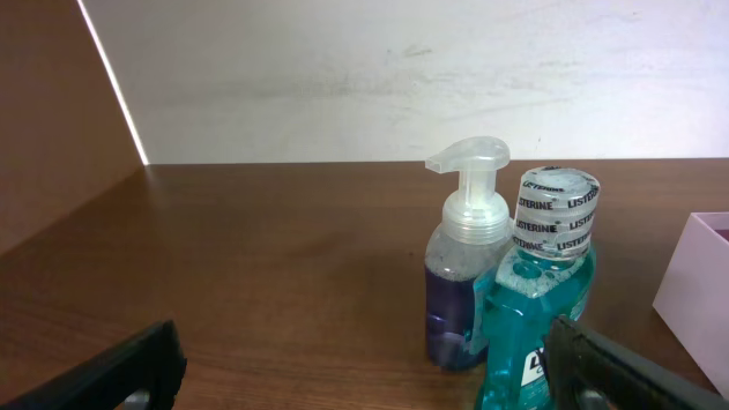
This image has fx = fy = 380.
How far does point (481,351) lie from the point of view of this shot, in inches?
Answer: 10.9 in
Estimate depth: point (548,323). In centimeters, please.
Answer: 16.6 cm
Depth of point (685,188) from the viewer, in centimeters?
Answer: 47.7 cm
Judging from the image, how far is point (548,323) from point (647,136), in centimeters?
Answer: 52.9 cm
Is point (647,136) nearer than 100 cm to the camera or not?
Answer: yes
